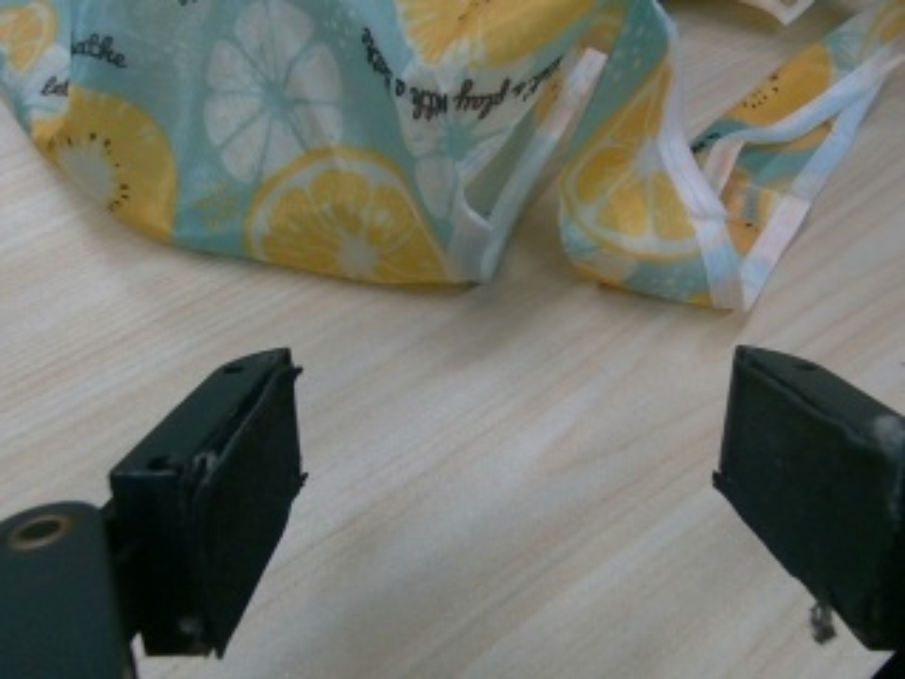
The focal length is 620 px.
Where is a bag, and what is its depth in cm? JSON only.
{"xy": [315, 134], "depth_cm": 13.8}
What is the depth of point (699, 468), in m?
0.135
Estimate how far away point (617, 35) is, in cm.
12.1
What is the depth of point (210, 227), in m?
0.154
